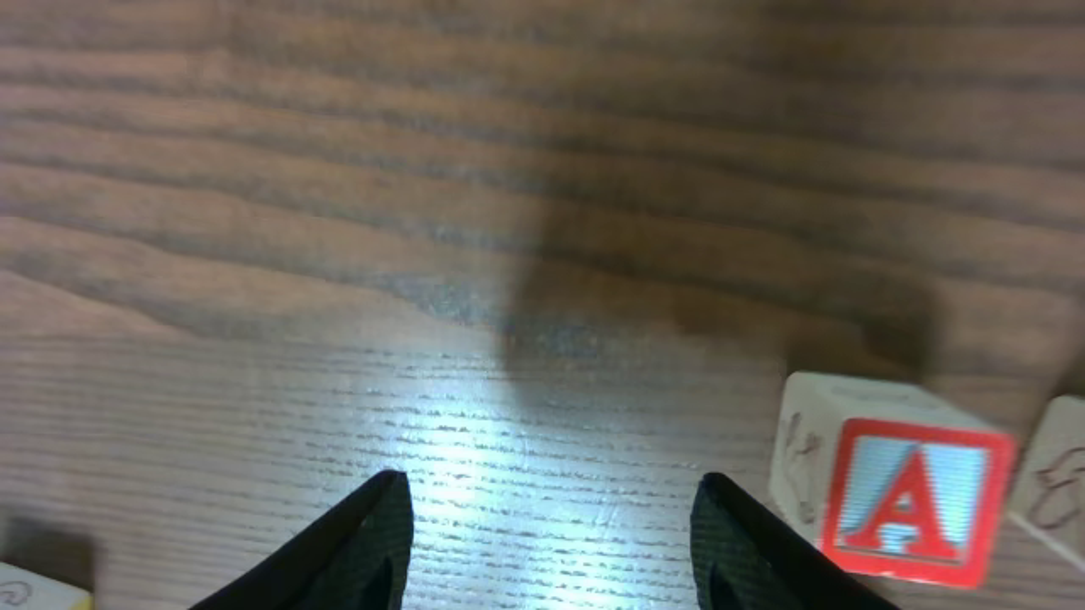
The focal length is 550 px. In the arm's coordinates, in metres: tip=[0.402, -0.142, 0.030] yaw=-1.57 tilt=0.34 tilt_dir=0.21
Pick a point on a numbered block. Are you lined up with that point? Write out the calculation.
Numbered block: pixel (1048, 490)
Going straight down, the gripper lands at: (554, 425)
Gap right in the image ≈ 0.106 m
Gap up in the image ≈ -0.007 m
Image right, in the arm's axes = (cos(yaw), sin(yaw)) = (cos(-1.57), sin(-1.57)) = (0.001, -1.000)
Image up, in the arm's axes = (-sin(yaw), cos(yaw)) = (1.000, 0.001)
Move = gap right * image right + gap up * image up = 0.106 * (0.001, -1.000) + (-0.007) * (1.000, 0.001) = (-0.007, -0.106) m
Target = tip + move = (0.402, -0.142) + (-0.007, -0.106) = (0.395, -0.248) m
Length of the move = sqrt((-0.007)^2 + (-0.106)^2) = 0.106 m
Lined up (within 0.02 m)? 0.106 >= 0.02, so no
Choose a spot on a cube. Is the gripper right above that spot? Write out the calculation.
Cube: pixel (890, 465)
Going straight down, the gripper lands at: (554, 425)
Gap right in the image ≈ 0.062 m
Gap up in the image ≈ 0.006 m (measured in the arm's xy plane; from this camera angle, the point appears below the landing spot)
Image right, in the arm's axes = (cos(yaw), sin(yaw)) = (cos(-1.57), sin(-1.57)) = (0.001, -1.000)
Image up, in the arm's axes = (-sin(yaw), cos(yaw)) = (1.000, 0.001)
Move = gap right * image right + gap up * image up = 0.062 * (0.001, -1.000) + 0.006 * (1.000, 0.001) = (0.006, -0.062) m
Target = tip + move = (0.402, -0.142) + (0.006, -0.062) = (0.408, -0.204) m
Length of the move = sqrt(0.006^2 + (-0.062)^2) = 0.062 m
Lined up (within 0.02 m)? 0.062 >= 0.02, so no
